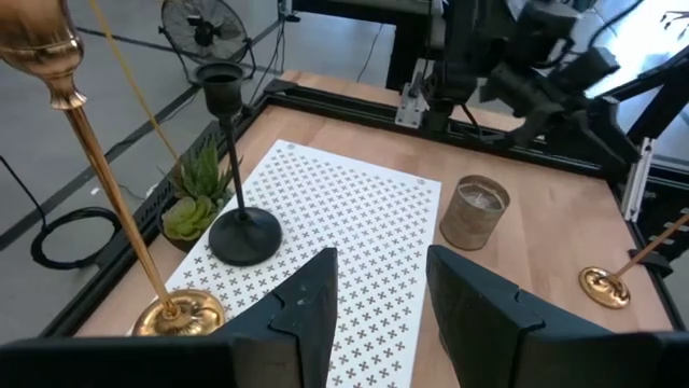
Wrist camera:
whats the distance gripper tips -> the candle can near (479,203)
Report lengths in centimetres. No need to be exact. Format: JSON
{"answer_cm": 43}
